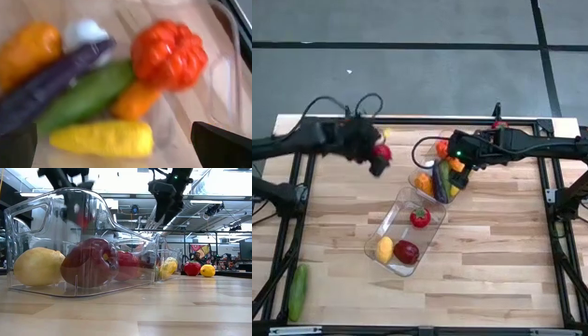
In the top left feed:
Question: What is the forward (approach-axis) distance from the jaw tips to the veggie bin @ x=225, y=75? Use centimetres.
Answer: I'd say 20.9 centimeters.

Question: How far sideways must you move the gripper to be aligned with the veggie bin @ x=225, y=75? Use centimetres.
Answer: Should be 17.8 centimeters right.

